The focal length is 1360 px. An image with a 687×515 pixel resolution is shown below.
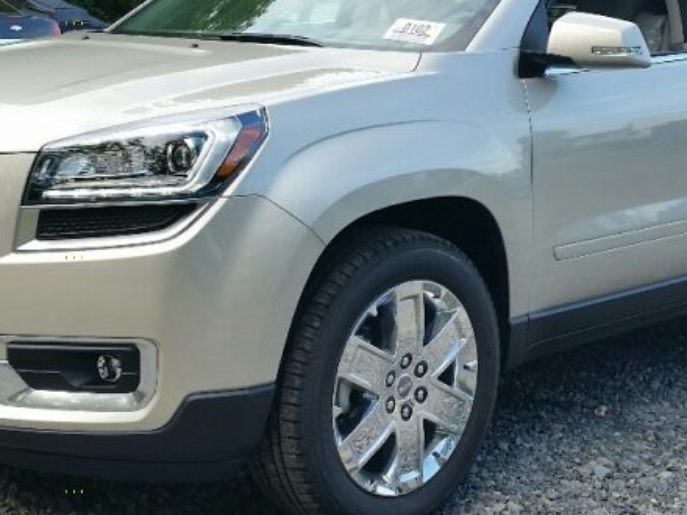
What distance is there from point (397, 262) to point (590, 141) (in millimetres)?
931

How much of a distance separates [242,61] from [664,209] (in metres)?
1.56

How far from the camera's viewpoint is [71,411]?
11.0ft

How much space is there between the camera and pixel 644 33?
474 cm

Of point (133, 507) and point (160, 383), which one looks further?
point (133, 507)

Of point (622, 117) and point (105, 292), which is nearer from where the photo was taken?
point (105, 292)

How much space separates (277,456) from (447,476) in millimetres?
587

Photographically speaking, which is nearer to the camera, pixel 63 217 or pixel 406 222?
pixel 63 217

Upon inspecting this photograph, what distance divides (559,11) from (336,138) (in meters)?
1.30

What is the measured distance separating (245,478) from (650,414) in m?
1.57

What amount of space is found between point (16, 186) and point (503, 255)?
147 cm

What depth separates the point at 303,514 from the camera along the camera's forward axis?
3.63 m

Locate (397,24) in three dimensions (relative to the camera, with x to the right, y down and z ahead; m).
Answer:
(0.17, -0.73, 4.22)

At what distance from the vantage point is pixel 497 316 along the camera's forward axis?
4120 mm

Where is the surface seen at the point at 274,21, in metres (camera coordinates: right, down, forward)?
(-0.23, -0.78, 4.48)

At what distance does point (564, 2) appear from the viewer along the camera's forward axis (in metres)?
4.53

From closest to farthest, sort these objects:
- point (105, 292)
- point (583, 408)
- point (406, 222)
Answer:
point (105, 292) < point (406, 222) < point (583, 408)

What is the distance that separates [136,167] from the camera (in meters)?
3.31

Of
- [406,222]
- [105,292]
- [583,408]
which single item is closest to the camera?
[105,292]

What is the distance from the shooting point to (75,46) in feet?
14.4

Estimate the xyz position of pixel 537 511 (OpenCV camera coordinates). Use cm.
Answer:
(57, 74, 398)

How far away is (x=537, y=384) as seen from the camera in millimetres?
5243

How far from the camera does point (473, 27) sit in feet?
13.4
